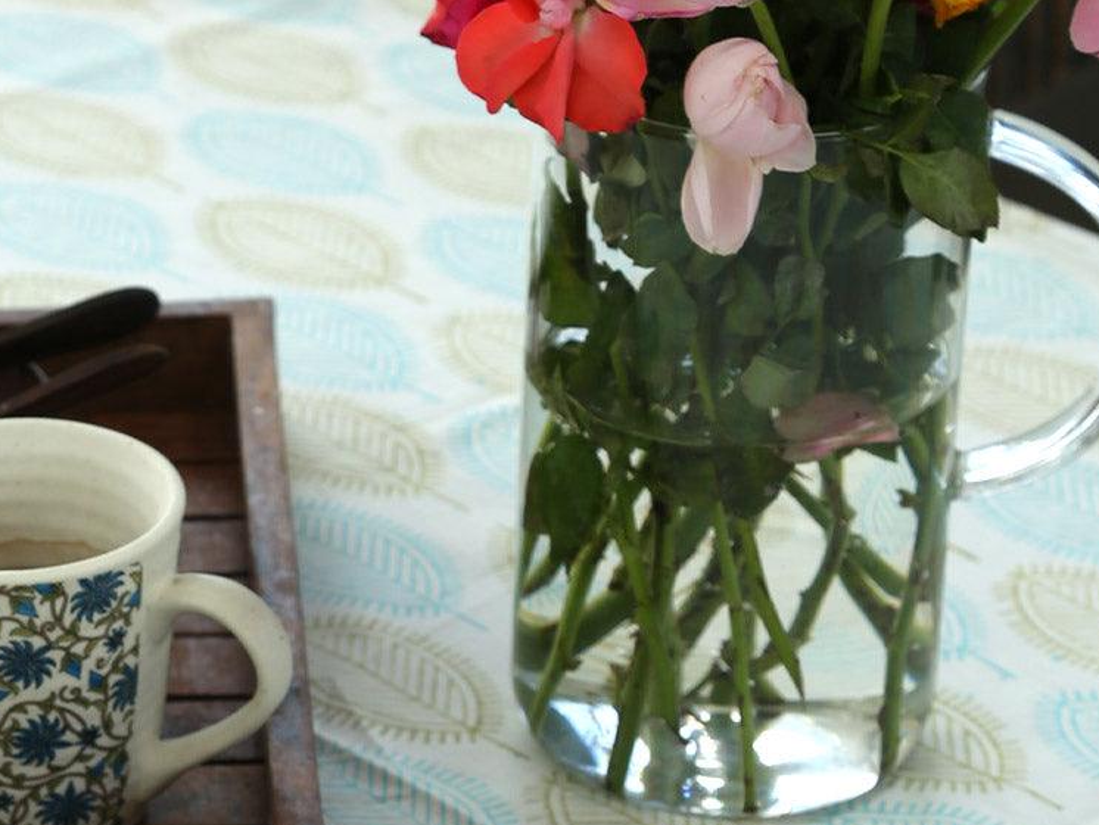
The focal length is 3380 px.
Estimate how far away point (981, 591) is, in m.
1.17
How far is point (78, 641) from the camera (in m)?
0.92
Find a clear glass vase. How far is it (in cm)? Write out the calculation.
Pixel: (753, 470)
Edges: (656, 802), (844, 145)
Span in pixels = √((844 − 656)² + (802 − 145)²) = 683 px
True span ≈ 19.9 cm
Distance from the camera = focal length × true span ÷ span in pixels = 3380 × 19.9 ÷ 683 = 98.5 cm
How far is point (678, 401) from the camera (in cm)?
95.7
